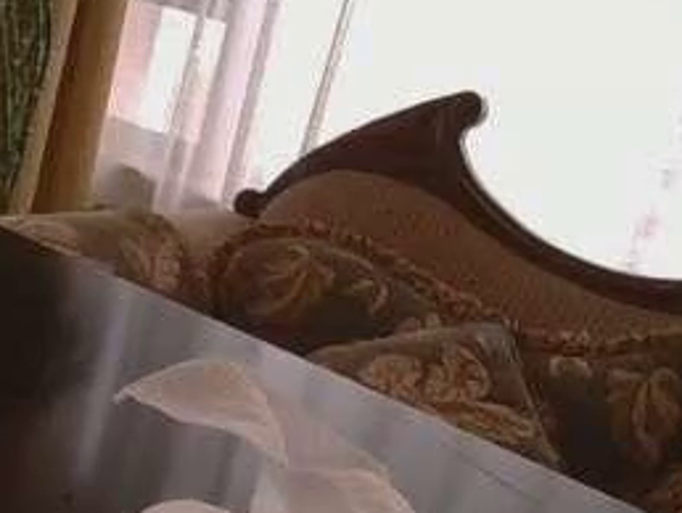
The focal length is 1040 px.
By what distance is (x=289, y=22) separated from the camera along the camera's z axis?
2.46 meters

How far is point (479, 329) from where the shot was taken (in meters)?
1.41

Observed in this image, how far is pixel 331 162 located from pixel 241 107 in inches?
32.70

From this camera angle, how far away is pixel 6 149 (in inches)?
79.56

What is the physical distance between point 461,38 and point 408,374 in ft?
3.76

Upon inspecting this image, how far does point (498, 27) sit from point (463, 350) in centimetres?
108.3

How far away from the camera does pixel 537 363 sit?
1.40 m

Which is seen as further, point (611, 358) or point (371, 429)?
point (611, 358)

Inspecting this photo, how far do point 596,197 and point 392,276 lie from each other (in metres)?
0.82

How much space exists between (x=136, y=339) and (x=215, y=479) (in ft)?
0.38

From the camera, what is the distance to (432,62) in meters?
2.32

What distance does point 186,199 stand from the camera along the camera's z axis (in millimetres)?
2630

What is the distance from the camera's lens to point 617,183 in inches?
85.48

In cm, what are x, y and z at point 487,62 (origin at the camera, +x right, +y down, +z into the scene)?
(29.8, -39.5, 226.9)

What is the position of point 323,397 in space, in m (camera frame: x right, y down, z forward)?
(-0.007, 0.053, 0.383)

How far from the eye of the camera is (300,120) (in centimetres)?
246.1

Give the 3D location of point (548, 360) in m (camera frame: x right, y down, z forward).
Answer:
(0.272, 0.142, 1.398)

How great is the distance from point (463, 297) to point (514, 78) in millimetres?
876

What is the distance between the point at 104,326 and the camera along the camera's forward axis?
400 millimetres
